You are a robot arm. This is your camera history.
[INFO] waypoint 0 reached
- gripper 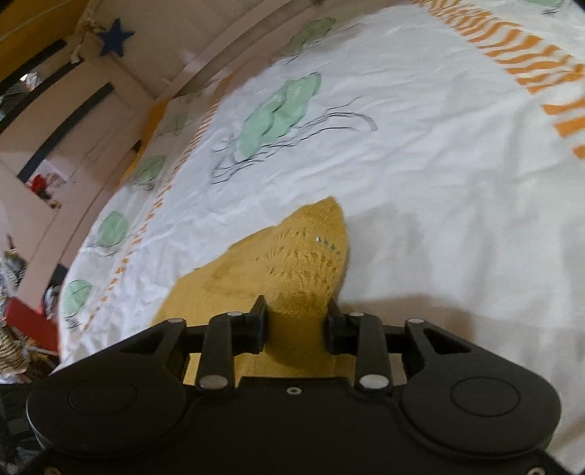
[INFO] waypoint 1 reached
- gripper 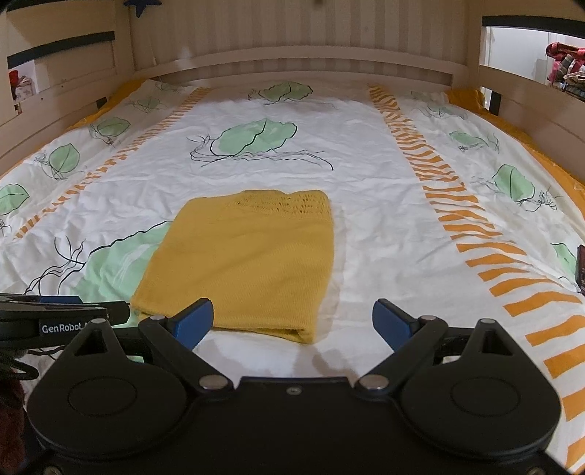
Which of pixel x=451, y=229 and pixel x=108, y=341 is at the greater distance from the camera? pixel x=451, y=229
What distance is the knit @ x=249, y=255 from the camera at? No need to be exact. 29 cm
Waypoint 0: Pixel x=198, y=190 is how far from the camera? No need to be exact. 51 cm
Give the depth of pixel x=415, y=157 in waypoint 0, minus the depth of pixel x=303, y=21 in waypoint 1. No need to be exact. -81 cm
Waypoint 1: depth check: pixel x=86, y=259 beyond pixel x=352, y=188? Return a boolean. false
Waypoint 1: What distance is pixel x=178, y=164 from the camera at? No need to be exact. 59 cm
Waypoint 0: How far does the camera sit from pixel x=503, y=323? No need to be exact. 9 cm
